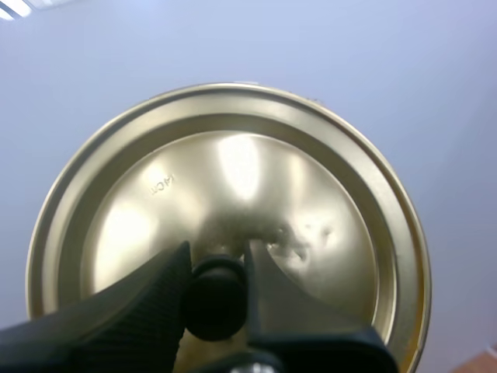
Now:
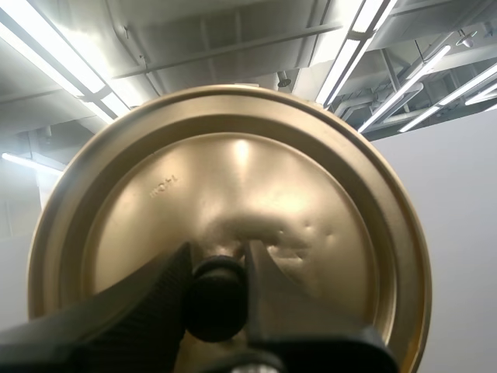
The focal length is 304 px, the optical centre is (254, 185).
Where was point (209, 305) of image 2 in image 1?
moved
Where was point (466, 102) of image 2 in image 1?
out of view
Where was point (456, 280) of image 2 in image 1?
[382, 134]
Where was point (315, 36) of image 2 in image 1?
out of view
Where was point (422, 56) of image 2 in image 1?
out of view
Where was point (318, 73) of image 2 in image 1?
out of view
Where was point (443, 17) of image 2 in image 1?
out of view
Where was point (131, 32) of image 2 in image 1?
out of view
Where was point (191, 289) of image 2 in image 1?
on the gripper
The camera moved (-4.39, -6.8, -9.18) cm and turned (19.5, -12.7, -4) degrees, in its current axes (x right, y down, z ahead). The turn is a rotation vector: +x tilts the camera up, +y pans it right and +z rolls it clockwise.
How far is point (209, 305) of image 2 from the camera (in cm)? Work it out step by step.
Same point in image 1: it moved, so can't triangulate
Depth by eye: about 11.1 cm
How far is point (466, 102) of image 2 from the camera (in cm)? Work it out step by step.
Same point in image 1: out of view, so can't triangulate
Depth by eye: about 383.1 cm
